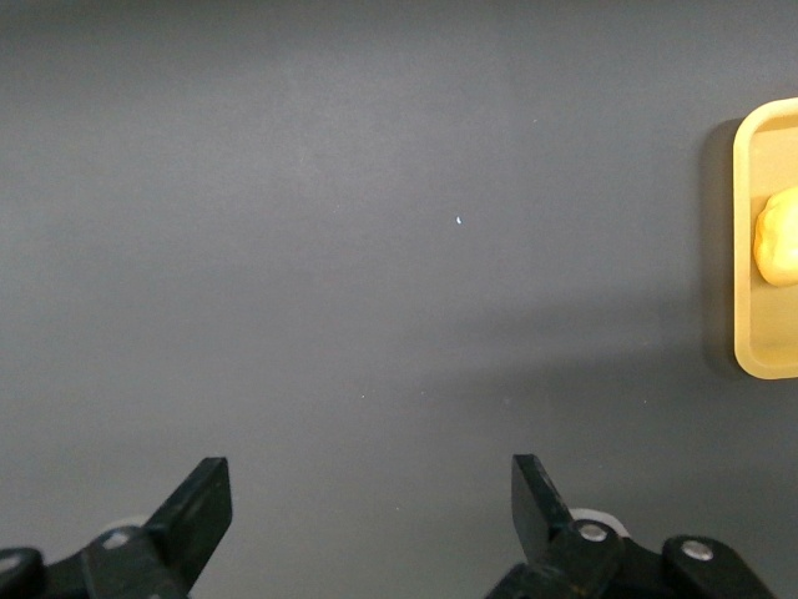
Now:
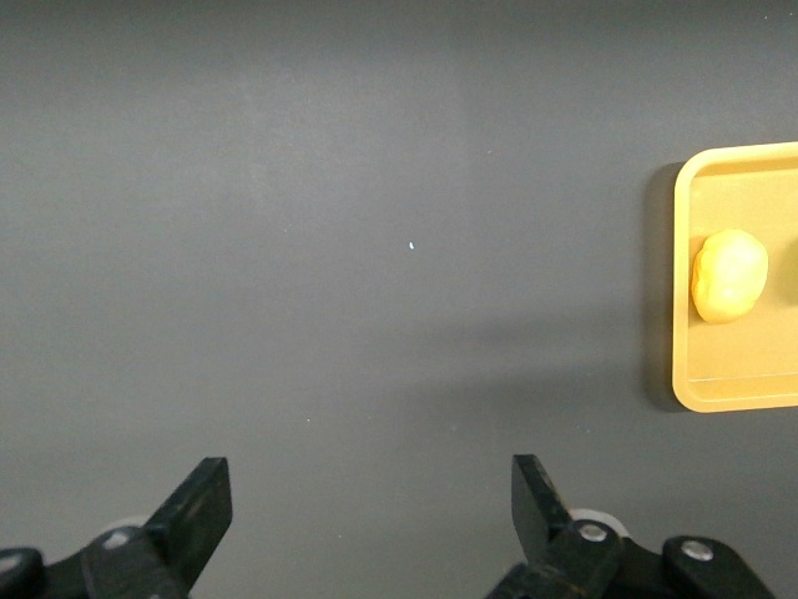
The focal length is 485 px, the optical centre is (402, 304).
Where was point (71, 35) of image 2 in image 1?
[126, 35]
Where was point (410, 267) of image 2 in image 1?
[459, 242]
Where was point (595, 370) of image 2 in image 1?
[651, 339]
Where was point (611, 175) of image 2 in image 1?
[663, 137]
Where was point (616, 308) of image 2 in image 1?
[672, 275]
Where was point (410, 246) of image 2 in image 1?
[458, 221]
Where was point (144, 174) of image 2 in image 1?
[197, 163]
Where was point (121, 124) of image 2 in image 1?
[174, 117]
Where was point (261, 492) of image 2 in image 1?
[319, 469]
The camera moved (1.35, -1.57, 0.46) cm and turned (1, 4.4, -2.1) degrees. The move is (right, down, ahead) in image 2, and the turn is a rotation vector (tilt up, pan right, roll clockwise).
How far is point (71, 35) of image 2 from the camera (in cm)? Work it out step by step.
Same point in image 1: (126, 35)
Lens distortion: small
With the camera's turn undone = (126, 35) rotated by (-1, -4.4, 2.1) degrees = (88, 23)
Parallax in x = 88 - 71 = 17 px
Pixels from centre = 88 - 402 = -314 px
Depth = (focal length * move right - pixels from centre * move ahead) / parallax = (485 * 1.35 - (-314) * 0.46) / 17 = (654.75 - (-144.44)) / 17 = 799.19 / 17 = 47.0 cm
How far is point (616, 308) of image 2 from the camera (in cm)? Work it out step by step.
Same point in image 1: (672, 275)
Lens distortion: small
With the camera's turn undone = (672, 275) rotated by (-1, -4.4, 2.1) degrees = (626, 293)
Parallax in y = 293 - 308 = -15 px
Pixels from centre = 293 - 304 = -11 px
Depth = (focal length * move down - pixels from centre * move ahead) / parallax = (485 * (-1.57) - (-11) * 0.46) / (-15) = (-761.45 - (-5.06)) / (-15) = -756.39 / (-15) = 50.4 cm
